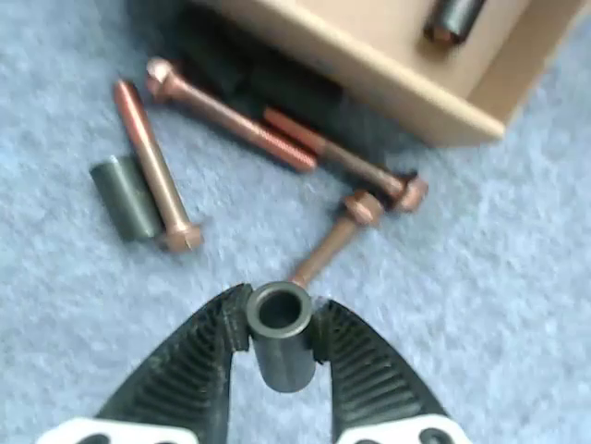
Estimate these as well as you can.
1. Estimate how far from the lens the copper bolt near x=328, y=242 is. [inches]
Roughly 6.7 inches from the viewpoint.
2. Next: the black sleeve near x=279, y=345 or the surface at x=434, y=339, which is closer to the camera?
That's the black sleeve near x=279, y=345.
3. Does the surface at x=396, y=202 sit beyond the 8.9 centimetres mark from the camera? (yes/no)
Yes
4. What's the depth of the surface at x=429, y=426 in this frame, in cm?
It's roughly 7.4 centimetres from the lens.
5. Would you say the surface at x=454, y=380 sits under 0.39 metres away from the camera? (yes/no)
Yes
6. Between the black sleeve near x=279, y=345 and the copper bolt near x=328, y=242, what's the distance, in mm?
It comes to 66 millimetres.
